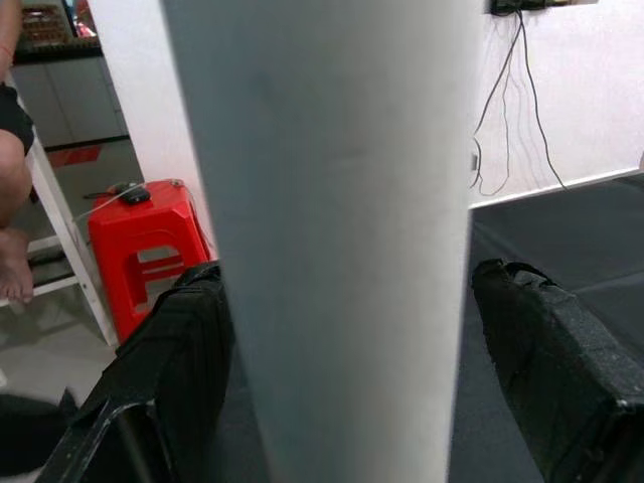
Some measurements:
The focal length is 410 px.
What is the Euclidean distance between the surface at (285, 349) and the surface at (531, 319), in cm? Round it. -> ~4 centimetres.
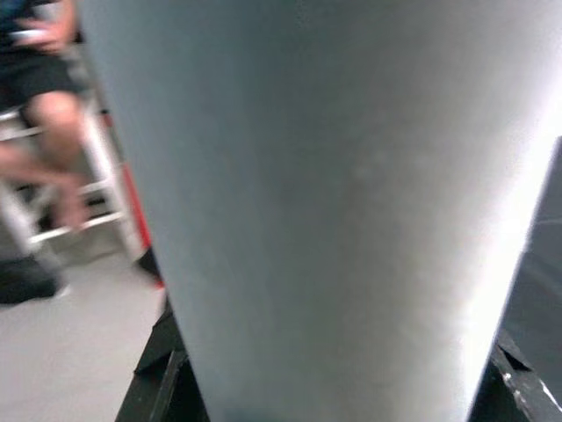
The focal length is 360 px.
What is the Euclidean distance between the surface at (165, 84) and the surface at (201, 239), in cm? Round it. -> ~2 centimetres.
